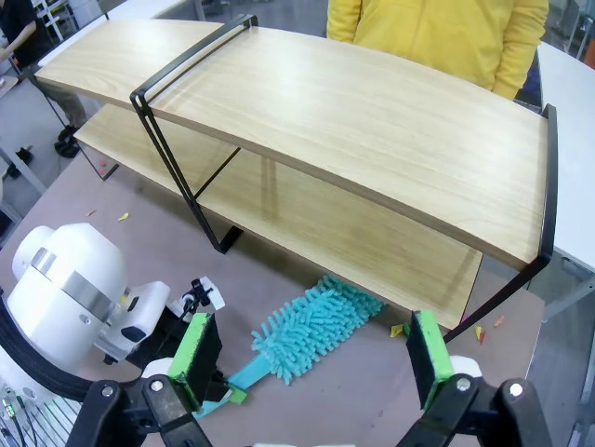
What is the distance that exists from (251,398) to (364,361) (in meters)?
0.187

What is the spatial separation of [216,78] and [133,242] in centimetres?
49.3

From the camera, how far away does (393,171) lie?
0.809 ft

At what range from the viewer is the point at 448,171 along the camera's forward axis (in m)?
0.244

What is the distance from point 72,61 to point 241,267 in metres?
0.495

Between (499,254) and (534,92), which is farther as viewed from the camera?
(534,92)

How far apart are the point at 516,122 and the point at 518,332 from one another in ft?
1.236

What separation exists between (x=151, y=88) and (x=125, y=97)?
0.049m

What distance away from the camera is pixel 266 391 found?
19.43 inches

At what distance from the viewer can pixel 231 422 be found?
47.2cm

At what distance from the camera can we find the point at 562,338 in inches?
43.60

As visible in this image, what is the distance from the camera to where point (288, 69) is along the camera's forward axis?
0.330m

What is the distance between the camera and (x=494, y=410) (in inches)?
3.10

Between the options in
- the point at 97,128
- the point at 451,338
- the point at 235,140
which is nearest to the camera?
the point at 235,140

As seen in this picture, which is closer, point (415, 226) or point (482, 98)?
point (482, 98)

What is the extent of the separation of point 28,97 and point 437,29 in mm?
3800

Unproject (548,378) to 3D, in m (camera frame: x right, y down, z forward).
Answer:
(1.077, 0.606, 1.035)

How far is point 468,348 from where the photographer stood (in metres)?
0.474

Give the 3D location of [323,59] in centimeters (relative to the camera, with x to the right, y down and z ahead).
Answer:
(3.5, -19.1, 33.7)

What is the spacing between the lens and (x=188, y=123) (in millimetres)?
306

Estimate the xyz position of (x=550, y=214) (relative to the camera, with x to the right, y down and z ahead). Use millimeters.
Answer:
(191, -14, 199)

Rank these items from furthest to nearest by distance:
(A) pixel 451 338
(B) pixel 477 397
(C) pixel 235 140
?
1. (A) pixel 451 338
2. (C) pixel 235 140
3. (B) pixel 477 397

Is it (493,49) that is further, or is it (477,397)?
(493,49)
